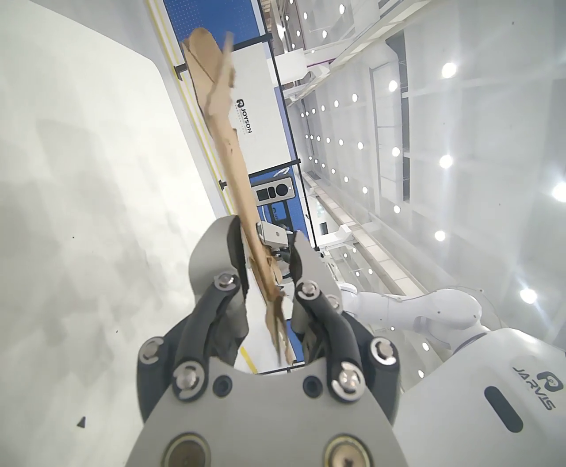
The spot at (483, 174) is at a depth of 3.374 metres.
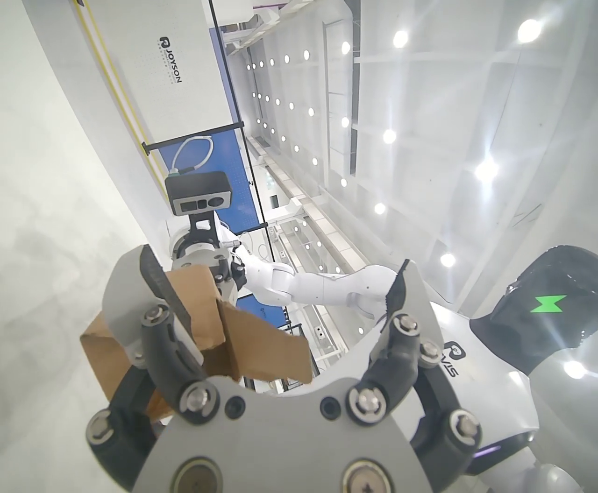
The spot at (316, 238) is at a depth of 7.143 metres.
